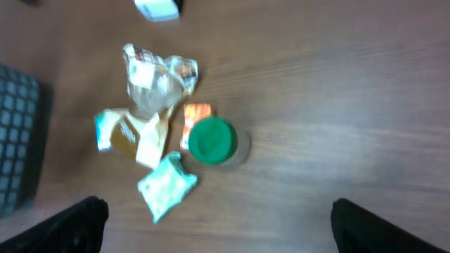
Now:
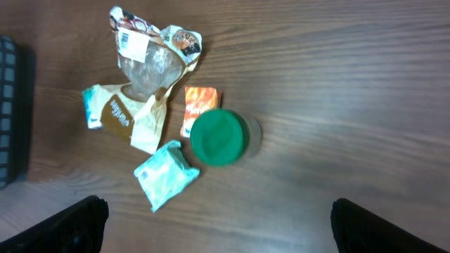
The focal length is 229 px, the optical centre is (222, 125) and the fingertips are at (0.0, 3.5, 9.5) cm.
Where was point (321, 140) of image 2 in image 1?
[304, 142]
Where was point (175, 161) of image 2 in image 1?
[175, 169]
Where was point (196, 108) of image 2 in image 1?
[193, 122]
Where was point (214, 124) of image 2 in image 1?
[208, 128]
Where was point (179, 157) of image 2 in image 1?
[179, 166]
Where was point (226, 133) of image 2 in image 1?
[218, 134]
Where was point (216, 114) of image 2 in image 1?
[210, 120]
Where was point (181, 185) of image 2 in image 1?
[181, 193]
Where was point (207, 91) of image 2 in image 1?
[202, 107]
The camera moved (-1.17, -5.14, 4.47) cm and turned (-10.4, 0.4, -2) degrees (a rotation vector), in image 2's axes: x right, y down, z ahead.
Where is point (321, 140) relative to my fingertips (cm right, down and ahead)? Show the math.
Same point in image 1: (304, 142)
Lens distortion: small
Corrected for the turn = (304, 142) rotated by (10.4, -0.4, 2) degrees = (302, 103)
Disparity in y = 103 - 140 = -37 px
Pixels from centre = 103 - 125 = -22 px
Depth = (focal length * move down - pixels from centre * move ahead) / disparity = (229 * (-5.14) - (-22) * 4.47) / (-37) = (-1177.06 - (-98.34)) / (-37) = -1078.72 / (-37) = 29.2 cm
Right of the camera = (x - centre x) * depth / focal length = (321 - 222) * 29.2 / 229 = 12.6 cm
Down from the camera = (y - centre y) * depth / focal length = (140 - 125) * 29.2 / 229 = 1.9 cm
From the fingertips = (right, down, depth) - fingertips = (12.6, 1.9, 29.2) - (0.0, 3.5, 9.5) = (12.6, -1.6, 19.7) cm
Between the fingers? no
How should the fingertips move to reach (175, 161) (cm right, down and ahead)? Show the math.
Same point in image 1: (175, 169)
Lens distortion: small
Corrected for the turn = (175, 169) rotated by (10.4, -0.4, 2) degrees = (173, 125)
Disparity in y = 125 - 161 = -36 px
Pixels from centre = 125 - 125 = 0 px
Depth = (focal length * move down - pixels from centre * move ahead) / disparity = (229 * (-5.14) - 0 * 4.47) / (-36) = (-1177.06 - 0) / (-36) = -1177.06 / (-36) = 32.7 cm
Right of the camera ~ -6.8 cm
Down from the camera ~ 5.3 cm
From the fingertips = (right, down, depth) - fingertips = (-6.8, 5.3, 32.7) - (0.0, 3.5, 9.5) = (-6.8, 1.8, 23.2) cm
Between the fingers? no
